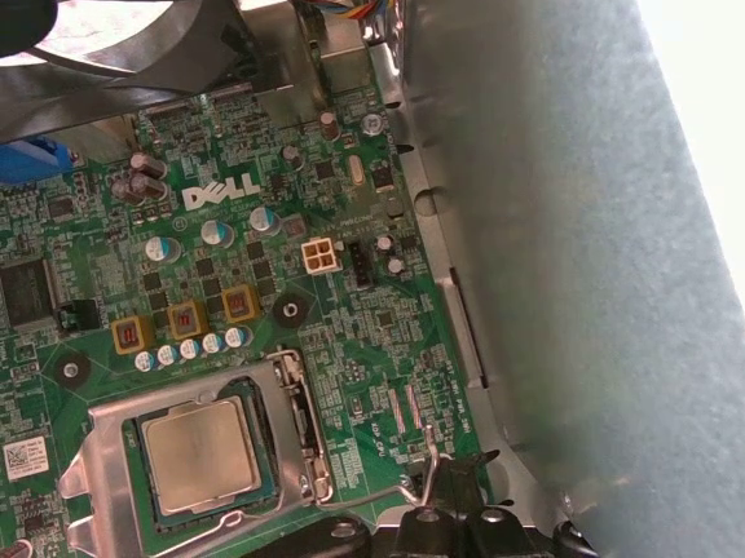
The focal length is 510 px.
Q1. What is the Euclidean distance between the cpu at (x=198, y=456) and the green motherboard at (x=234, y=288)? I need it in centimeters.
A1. Around 5.5 cm

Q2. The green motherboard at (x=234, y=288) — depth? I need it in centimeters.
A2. Around 16.7 cm

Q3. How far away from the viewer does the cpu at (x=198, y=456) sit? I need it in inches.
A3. Around 6.4 in

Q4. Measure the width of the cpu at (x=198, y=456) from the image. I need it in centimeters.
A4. Around 3.3 cm

